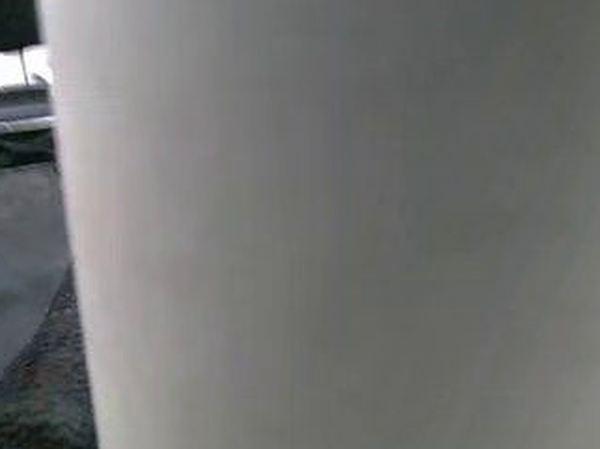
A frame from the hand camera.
distance from camera to the spot at (64,375)?
a) 121mm b) 69mm
b)

How far is the spot at (263,256) from where the picture was taken?
a) 48mm b) 26mm
a)

The spot at (68,4) is less than 100mm from camera, true?
a) Yes b) No
a)

What's the as-the-crow-flies distance from the spot at (64,375) to the spot at (122,112)?
a) 47mm b) 31mm c) 20mm
b)

